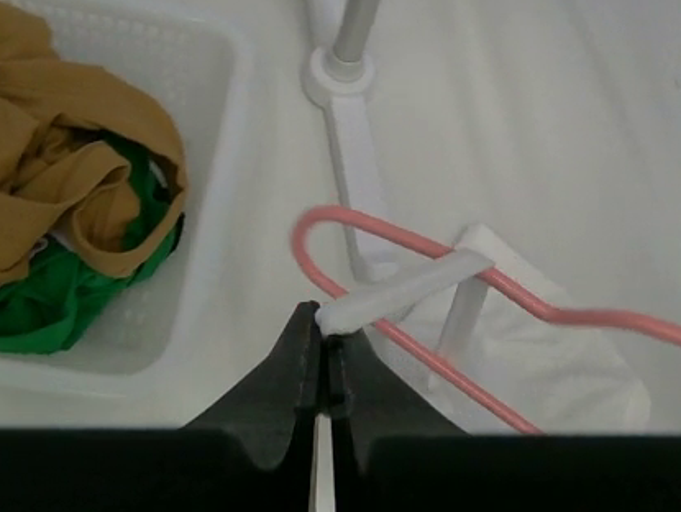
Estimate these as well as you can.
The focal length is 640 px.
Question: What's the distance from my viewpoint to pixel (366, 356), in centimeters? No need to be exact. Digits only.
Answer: 11

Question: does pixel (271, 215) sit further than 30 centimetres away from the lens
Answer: Yep

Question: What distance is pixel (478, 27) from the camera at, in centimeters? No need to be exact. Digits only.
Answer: 60

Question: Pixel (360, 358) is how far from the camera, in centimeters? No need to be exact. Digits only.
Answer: 11

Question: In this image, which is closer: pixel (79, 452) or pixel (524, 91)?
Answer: pixel (79, 452)

